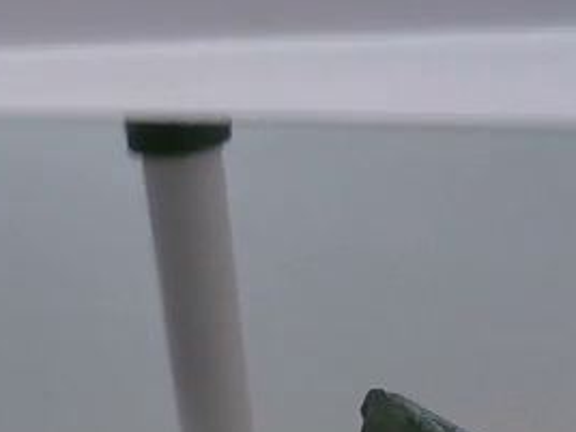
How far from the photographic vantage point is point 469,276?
0.525m

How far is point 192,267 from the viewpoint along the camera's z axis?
216 mm

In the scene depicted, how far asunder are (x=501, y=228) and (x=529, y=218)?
0.015 meters

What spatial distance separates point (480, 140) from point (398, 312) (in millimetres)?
105

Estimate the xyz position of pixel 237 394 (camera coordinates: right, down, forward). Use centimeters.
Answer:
(-1.3, 4.5, 23.4)

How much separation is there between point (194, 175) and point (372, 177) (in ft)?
1.063

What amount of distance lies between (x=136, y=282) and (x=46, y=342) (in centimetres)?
9.0

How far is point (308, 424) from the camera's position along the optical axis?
58.0 centimetres

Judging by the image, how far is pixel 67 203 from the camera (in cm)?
58.8

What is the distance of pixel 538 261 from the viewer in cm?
51.3

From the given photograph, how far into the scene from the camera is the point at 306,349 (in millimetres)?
567

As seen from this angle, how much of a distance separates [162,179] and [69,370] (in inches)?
17.65

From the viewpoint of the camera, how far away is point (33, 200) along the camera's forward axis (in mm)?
596

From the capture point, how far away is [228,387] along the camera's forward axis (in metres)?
0.231

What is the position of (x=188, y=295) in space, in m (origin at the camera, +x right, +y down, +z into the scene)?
(-0.024, 0.019, 0.218)

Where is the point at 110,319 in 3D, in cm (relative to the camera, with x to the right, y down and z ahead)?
(-11.7, 6.8, 60.3)

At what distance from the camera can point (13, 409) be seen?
65.1 cm
